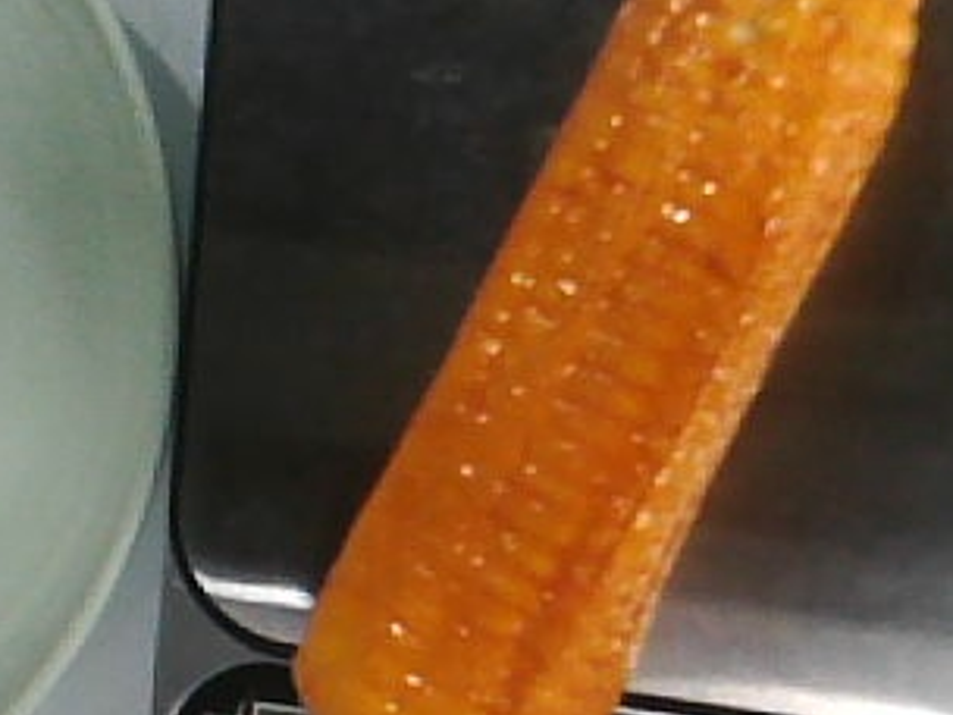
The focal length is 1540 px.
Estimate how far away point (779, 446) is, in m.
0.218
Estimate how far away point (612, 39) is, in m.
0.190
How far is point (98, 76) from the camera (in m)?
0.251
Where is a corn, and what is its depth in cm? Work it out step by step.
Location: (481, 619)
Edge pixels: (496, 261), (754, 390)
Span in pixels = √((754 - 496)² + (390 - 261)²) = 288 px
True span ≈ 3.5 cm
Distance from the camera = focal length · true span / span in pixels = 1540 · 3.5 / 288 = 18.7 cm
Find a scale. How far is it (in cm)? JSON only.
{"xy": [913, 556], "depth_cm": 21.6}
